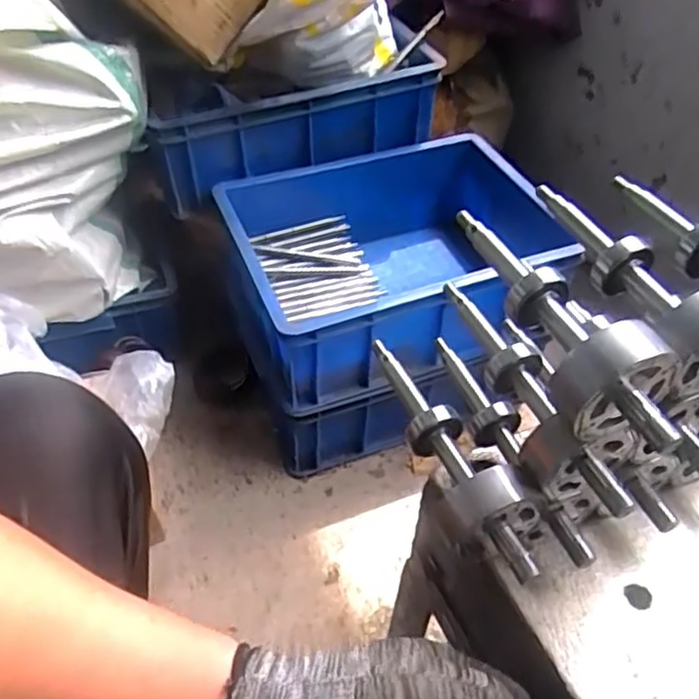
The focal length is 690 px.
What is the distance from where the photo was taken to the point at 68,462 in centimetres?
39.8

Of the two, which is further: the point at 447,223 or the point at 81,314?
the point at 447,223

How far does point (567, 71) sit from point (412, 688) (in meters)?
1.166

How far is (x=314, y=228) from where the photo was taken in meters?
0.969

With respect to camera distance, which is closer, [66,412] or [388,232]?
[66,412]

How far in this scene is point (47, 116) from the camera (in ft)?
2.444

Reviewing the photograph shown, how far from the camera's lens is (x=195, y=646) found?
29.3 centimetres

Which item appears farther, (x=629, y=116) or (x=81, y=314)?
(x=629, y=116)

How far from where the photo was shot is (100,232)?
0.920m

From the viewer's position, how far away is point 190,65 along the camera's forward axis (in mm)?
865

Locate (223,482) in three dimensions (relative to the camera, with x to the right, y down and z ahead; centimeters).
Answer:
(-16.6, 17.6, 90.4)

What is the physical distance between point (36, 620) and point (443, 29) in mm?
1006

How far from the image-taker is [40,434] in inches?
15.75

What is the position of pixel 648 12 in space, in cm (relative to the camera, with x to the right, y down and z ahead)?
(45.8, -51.6, 105.2)

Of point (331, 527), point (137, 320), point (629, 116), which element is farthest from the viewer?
point (629, 116)

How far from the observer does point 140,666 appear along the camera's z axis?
284mm

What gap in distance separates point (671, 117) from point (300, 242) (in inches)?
26.14

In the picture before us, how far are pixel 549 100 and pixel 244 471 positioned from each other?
862mm

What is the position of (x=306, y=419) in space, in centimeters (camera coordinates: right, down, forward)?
(-5.2, 8.4, 82.2)

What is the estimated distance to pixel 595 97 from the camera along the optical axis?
1.175 metres

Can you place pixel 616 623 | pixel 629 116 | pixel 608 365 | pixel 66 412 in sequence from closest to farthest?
pixel 608 365
pixel 616 623
pixel 66 412
pixel 629 116

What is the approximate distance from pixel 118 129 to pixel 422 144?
40.8 cm

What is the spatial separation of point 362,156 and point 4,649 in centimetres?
78.3
